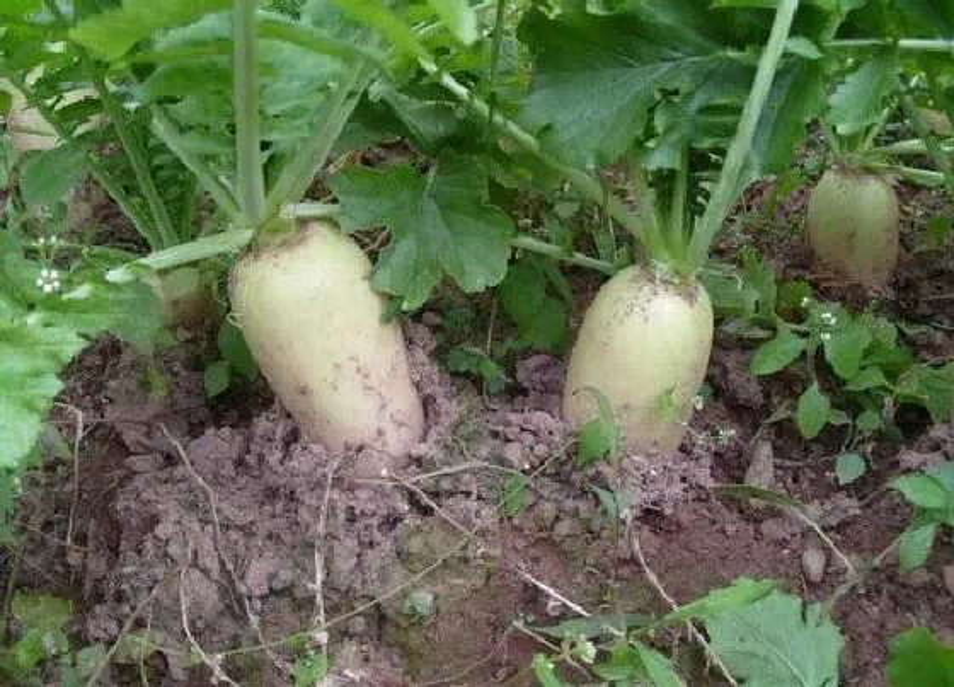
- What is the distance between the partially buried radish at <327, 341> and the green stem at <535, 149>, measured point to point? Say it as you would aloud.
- Seventeen centimetres
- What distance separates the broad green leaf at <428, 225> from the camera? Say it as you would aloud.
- One hundred ten centimetres
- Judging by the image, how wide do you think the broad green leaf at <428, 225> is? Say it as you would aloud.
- Nine centimetres
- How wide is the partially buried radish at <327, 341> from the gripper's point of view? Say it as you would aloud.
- Eight centimetres
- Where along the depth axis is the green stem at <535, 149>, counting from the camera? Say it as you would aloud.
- One hundred twelve centimetres
